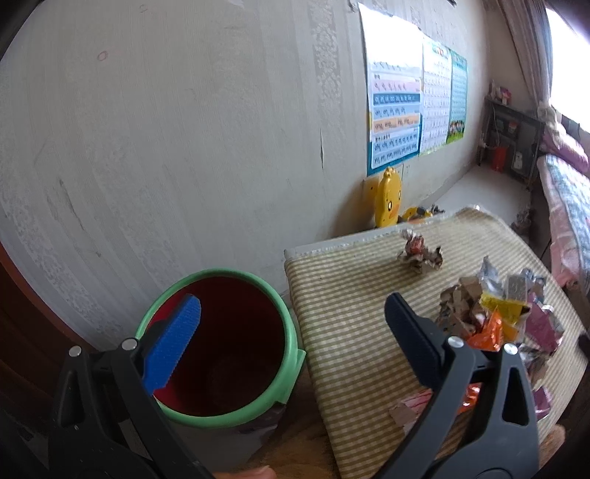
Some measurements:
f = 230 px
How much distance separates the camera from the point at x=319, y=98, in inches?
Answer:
19.0 in, roughly.
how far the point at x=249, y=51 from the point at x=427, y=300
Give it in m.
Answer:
0.546 m
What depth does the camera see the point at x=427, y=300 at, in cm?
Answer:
Roughly 29.1 cm.
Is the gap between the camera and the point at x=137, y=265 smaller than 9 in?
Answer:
No
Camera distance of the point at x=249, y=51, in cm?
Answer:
I'd say 33.6 cm.
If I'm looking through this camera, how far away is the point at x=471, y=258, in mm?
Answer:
The point at x=471, y=258 sits about 332 mm away.
